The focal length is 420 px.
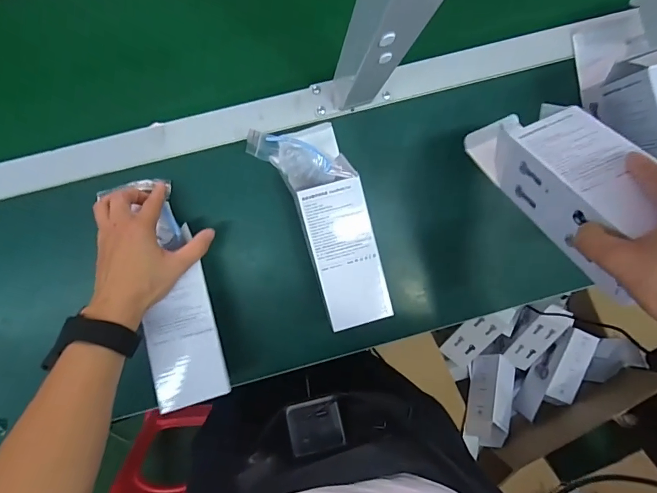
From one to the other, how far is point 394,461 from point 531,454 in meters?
0.672

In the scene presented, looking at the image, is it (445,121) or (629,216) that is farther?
(445,121)

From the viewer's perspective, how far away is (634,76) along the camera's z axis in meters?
0.409

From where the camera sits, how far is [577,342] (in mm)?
919

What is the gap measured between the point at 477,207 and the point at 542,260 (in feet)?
0.344

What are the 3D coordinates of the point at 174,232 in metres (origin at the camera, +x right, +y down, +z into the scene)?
(-0.181, -0.016, 0.490)

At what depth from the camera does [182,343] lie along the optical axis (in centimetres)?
44.0

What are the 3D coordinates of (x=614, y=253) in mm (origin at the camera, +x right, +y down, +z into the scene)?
(194, 5, 282)

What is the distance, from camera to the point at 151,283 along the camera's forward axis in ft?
1.364

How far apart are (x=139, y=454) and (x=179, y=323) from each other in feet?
2.616

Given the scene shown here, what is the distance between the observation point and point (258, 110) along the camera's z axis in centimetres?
51.1

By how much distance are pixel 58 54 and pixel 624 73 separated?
0.653 meters

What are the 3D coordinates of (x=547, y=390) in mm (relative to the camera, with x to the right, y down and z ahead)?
(487, 320, 926)

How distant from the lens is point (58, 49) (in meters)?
0.518

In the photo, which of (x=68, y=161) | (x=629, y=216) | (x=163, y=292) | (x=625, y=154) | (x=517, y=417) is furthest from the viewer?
(x=517, y=417)

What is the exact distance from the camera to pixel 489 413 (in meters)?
0.908

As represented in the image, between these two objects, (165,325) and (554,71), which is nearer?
(165,325)

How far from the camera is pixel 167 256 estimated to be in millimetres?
425

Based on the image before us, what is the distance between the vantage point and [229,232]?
0.543 metres

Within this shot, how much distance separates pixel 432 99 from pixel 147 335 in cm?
43.2

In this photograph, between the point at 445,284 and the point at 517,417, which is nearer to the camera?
the point at 445,284

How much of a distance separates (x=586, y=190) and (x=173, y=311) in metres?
0.402

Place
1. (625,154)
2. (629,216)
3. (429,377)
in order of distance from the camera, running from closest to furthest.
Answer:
1. (629,216)
2. (625,154)
3. (429,377)
